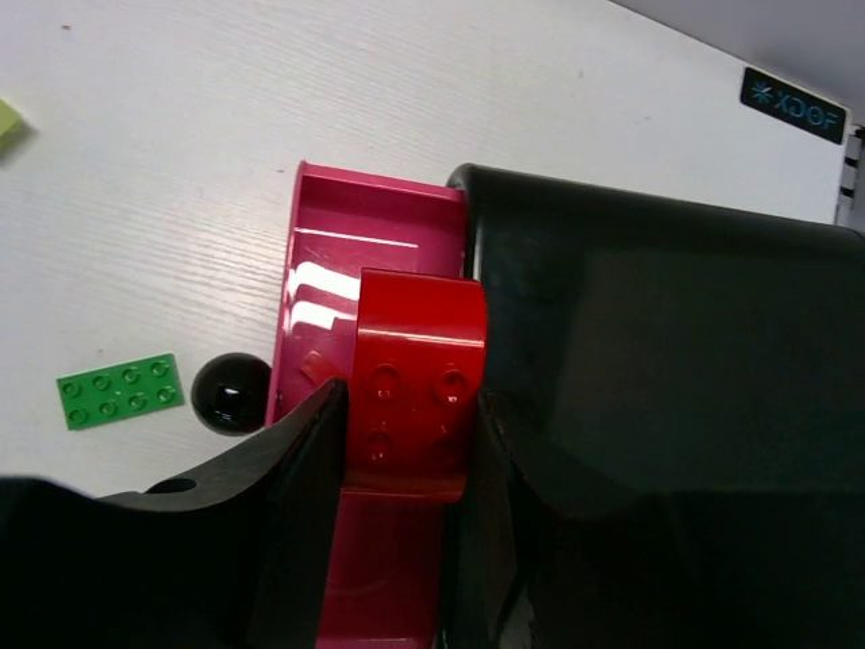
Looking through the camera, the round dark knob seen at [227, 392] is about 18 centimeters away.
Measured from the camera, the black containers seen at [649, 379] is 19 centimeters away.
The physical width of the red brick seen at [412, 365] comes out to 3 centimeters.
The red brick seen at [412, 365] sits 13 centimeters from the camera.
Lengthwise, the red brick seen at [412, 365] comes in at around 6 centimeters.
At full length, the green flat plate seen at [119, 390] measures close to 7 centimeters.
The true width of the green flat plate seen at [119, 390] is 3 centimeters.
